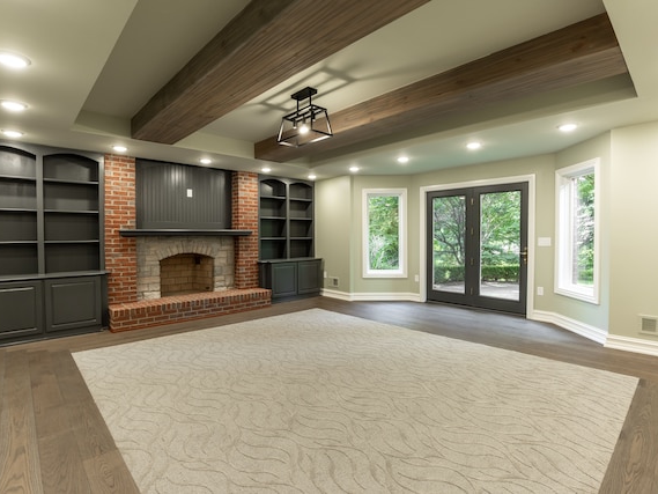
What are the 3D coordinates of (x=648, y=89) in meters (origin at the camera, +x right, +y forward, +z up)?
(2.51, 2.85, 1.24)

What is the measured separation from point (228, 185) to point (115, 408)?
436 centimetres

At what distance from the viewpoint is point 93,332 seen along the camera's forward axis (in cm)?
436

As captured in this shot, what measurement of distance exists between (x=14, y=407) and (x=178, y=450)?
1428 millimetres

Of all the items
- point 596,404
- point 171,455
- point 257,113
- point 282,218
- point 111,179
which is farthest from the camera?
point 282,218

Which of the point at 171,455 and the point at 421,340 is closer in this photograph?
the point at 171,455

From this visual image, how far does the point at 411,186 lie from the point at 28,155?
5.74 metres

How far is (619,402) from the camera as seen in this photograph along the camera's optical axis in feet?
8.44

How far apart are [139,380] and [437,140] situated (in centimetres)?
392

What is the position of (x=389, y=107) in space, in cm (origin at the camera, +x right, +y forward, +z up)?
(59, 351, 138)

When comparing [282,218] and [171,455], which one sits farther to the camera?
[282,218]

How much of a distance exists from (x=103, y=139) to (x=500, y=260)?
5760 millimetres

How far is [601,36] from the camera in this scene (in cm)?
232

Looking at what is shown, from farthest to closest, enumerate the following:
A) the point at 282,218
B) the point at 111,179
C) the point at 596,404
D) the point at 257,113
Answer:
the point at 282,218, the point at 111,179, the point at 257,113, the point at 596,404

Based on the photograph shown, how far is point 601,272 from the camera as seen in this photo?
4060 millimetres

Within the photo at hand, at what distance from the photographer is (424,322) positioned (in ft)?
16.2

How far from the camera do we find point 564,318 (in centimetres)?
475

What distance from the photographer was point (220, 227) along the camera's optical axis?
239 inches

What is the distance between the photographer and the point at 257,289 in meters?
6.07

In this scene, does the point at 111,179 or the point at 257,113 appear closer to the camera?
the point at 257,113

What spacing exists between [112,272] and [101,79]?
268 cm

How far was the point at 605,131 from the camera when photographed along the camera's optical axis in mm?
3939

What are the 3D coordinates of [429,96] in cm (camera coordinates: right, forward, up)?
(90, 319, 135)
